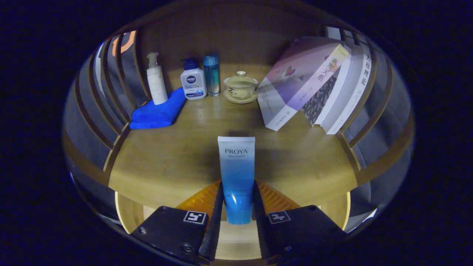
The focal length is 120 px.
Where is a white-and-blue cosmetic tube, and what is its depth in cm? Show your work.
Pixel: (236, 173)
Endpoints: (221, 180), (254, 181)
Apparent span = √((254 - 221)² + (181 - 180)²) = 33 px
Real span ≈ 3.4 cm
Distance = focal length · real span / apparent span = 120 · 3.4 / 33 = 12.4 cm
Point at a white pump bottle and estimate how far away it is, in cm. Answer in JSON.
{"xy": [156, 79], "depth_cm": 21.5}
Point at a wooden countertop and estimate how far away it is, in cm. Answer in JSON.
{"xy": [177, 159], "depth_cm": 17.5}
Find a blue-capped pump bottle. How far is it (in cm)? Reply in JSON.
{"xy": [193, 80], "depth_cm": 24.1}
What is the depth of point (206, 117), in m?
0.248
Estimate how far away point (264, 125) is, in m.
0.233
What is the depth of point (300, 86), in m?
0.147
